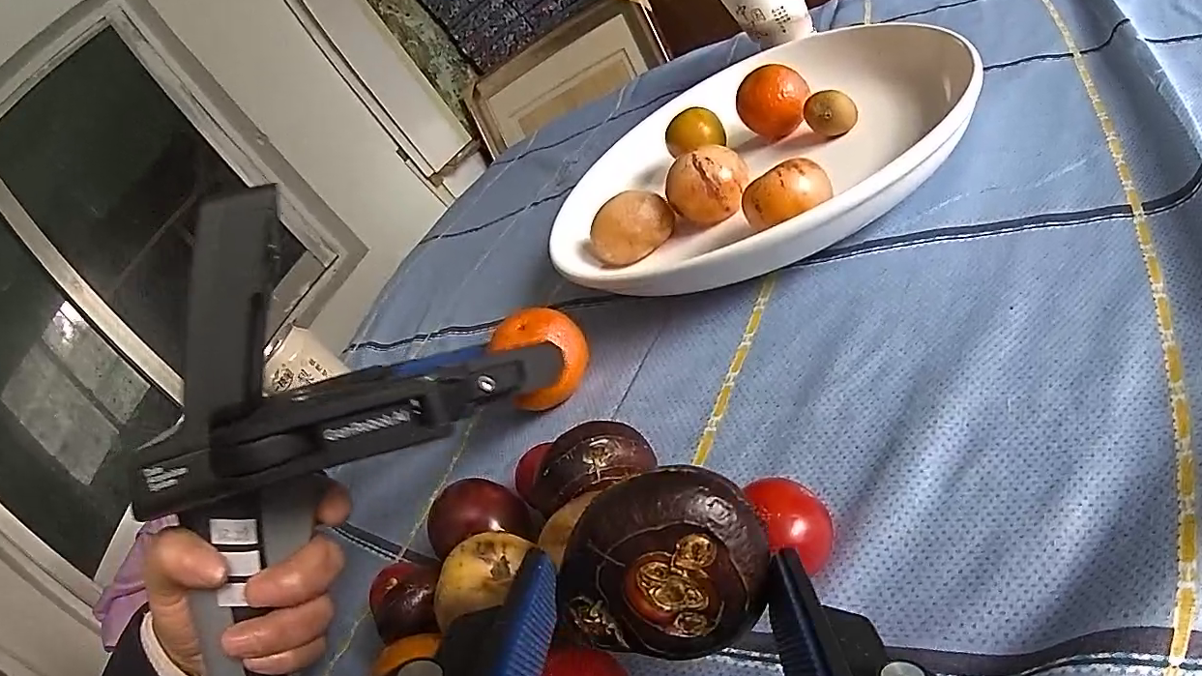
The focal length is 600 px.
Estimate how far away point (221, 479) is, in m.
0.150
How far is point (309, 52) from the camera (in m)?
1.188
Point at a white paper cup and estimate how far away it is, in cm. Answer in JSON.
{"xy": [763, 3], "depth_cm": 40.2}
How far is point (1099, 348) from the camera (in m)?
0.144
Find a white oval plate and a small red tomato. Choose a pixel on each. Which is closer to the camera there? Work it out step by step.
White oval plate: pixel (913, 161), depth ~ 19.2 cm
Small red tomato: pixel (792, 523), depth ~ 14.6 cm
Comparison: 14.6 < 19.2
Closer to the camera: small red tomato
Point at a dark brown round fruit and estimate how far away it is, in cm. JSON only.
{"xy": [666, 576], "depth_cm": 11.1}
